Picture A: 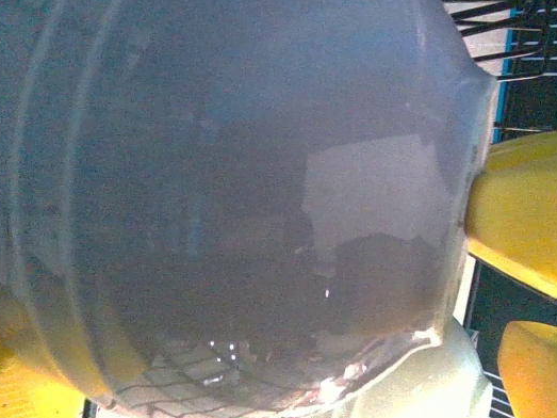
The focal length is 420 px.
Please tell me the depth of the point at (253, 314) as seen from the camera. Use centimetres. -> 7.1 cm.
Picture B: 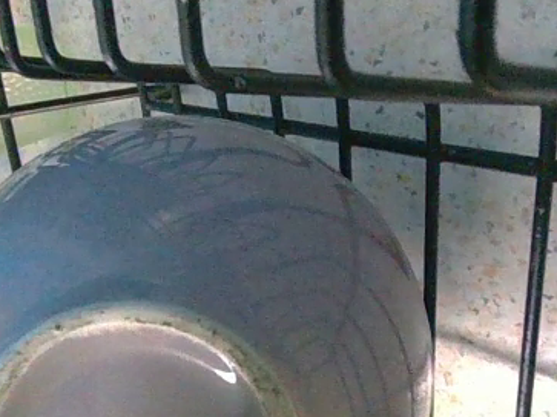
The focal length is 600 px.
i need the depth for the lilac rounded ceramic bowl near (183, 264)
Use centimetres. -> 8.7 cm.
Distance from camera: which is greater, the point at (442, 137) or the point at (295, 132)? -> The point at (295, 132).
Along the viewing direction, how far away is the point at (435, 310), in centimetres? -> 17.5 cm.
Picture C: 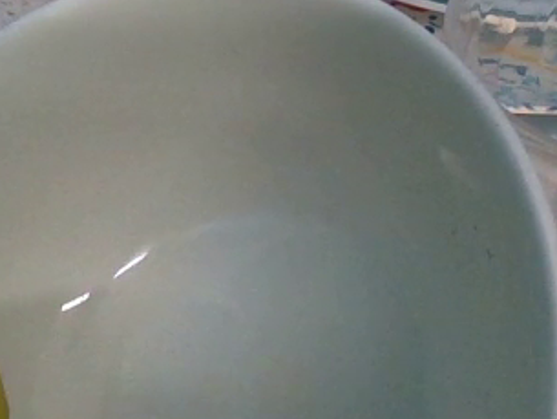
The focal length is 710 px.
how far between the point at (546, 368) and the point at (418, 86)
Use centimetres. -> 4.1 cm.
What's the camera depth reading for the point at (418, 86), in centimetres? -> 9.7 cm.
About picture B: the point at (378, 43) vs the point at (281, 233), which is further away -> The point at (378, 43).
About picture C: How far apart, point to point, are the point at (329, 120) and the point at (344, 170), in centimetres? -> 1.0 cm.
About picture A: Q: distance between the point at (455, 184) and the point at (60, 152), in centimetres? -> 7.3 cm.
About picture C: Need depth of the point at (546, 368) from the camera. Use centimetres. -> 7.5 cm.
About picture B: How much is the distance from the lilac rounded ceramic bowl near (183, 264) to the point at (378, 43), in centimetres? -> 10.3 cm.
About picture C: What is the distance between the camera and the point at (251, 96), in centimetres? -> 12.0 cm.
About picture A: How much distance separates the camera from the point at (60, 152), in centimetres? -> 5.8 cm.
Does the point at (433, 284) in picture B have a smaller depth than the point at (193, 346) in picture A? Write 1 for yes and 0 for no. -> 0
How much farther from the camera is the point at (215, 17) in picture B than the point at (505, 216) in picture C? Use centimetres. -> 13.1 cm.
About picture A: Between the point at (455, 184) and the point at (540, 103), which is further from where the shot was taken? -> The point at (540, 103).
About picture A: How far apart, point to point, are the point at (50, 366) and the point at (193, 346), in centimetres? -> 2.8 cm.
